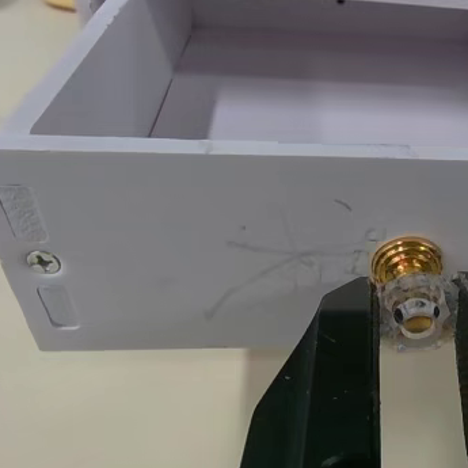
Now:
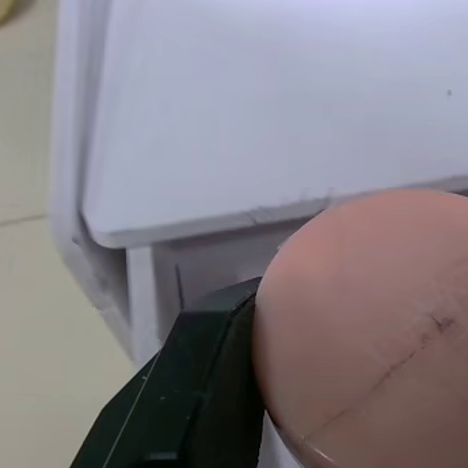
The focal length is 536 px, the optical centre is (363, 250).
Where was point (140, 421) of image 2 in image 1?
on the gripper
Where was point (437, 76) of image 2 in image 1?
out of view
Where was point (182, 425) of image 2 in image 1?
on the gripper
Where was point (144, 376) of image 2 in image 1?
on the gripper
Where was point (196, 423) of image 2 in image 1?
on the gripper
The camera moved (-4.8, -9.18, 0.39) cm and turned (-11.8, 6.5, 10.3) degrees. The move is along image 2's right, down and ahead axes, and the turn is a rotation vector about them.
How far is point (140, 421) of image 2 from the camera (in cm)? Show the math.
Match in image 1: it moves with the camera, so can't triangulate
Estimated depth ≈ 6.3 cm
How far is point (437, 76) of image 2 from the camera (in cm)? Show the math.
Match in image 1: out of view, so can't triangulate
Estimated depth ≈ 16.2 cm
